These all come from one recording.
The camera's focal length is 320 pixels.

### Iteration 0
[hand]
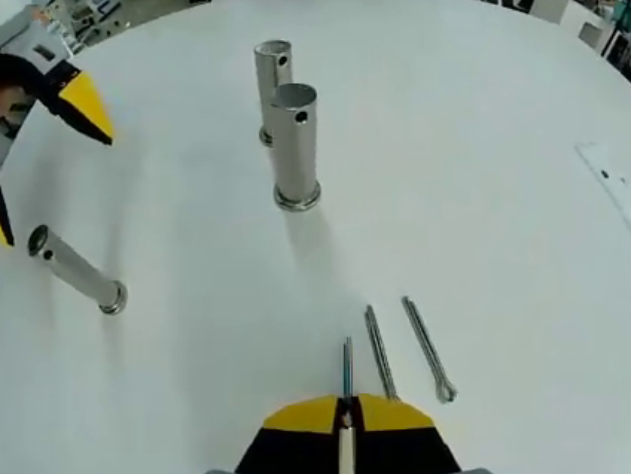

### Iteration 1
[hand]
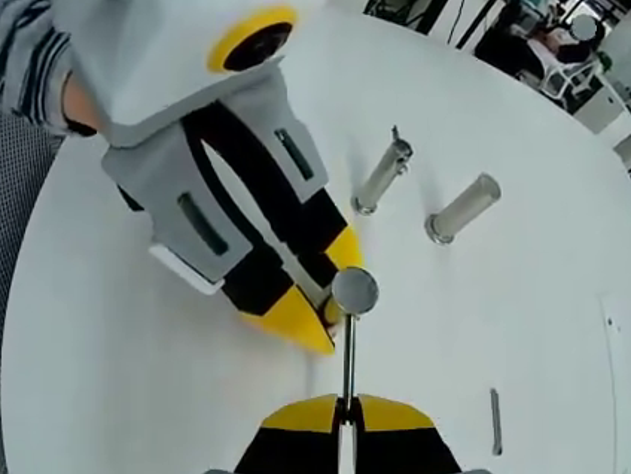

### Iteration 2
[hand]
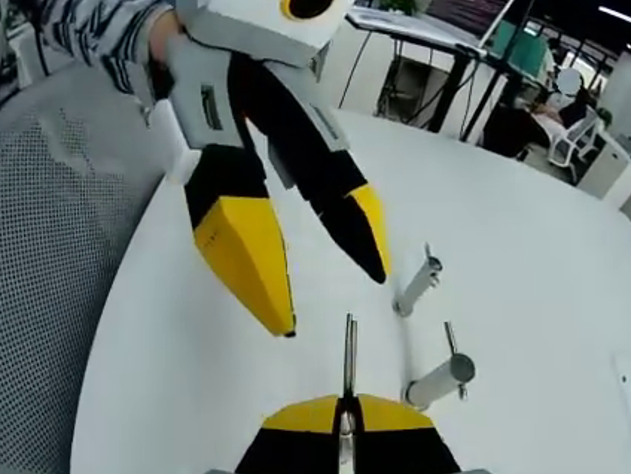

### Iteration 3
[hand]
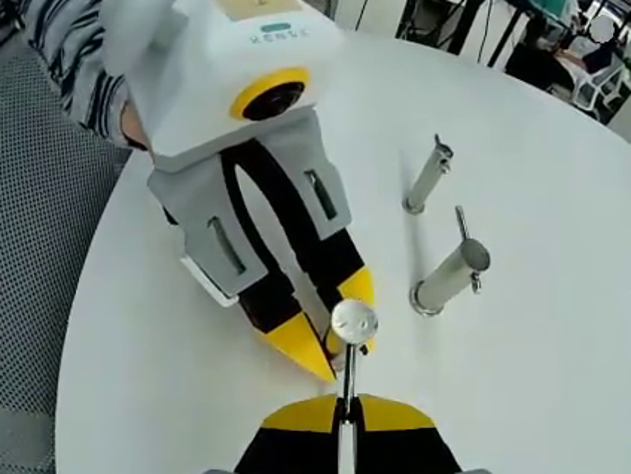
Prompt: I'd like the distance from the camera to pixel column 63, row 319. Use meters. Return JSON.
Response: {"result_m": 0.181}

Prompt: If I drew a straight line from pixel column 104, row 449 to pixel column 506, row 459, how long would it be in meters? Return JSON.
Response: {"result_m": 0.256}

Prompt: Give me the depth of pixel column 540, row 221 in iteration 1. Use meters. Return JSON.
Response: {"result_m": 0.283}

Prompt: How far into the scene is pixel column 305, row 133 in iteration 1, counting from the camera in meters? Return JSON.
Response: {"result_m": 0.140}

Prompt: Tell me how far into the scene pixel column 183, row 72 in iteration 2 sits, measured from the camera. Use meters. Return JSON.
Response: {"result_m": 0.108}

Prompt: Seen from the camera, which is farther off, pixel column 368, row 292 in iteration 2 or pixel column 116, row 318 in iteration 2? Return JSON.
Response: {"result": "pixel column 368, row 292 in iteration 2"}

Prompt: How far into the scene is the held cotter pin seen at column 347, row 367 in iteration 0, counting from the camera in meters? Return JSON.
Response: {"result_m": 0.125}

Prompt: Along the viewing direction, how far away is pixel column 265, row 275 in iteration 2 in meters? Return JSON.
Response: {"result_m": 0.102}

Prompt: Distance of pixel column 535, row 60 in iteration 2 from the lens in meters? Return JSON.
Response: {"result_m": 1.177}

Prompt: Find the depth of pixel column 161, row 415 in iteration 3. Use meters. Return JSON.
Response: {"result_m": 0.143}

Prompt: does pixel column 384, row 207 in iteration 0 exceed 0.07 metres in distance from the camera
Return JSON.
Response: {"result": true}

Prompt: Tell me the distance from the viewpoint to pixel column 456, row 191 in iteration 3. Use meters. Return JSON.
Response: {"result_m": 0.260}

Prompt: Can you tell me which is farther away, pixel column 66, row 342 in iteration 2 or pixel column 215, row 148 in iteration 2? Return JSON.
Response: {"result": "pixel column 66, row 342 in iteration 2"}

